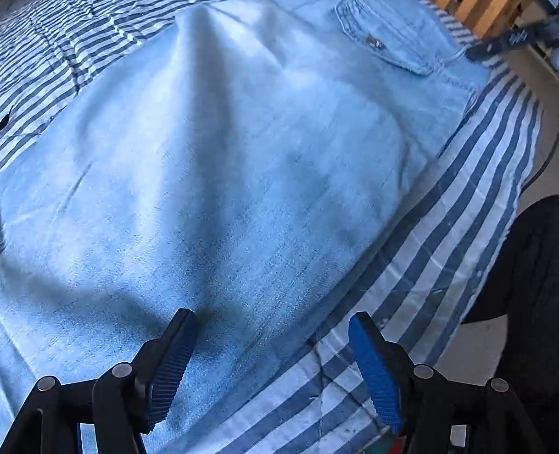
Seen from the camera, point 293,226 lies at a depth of 0.15 metres.
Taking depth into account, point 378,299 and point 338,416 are 0.07 metres apart.
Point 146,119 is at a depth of 0.16 metres.
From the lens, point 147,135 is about 0.16 metres away.
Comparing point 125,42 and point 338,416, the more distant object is point 125,42.
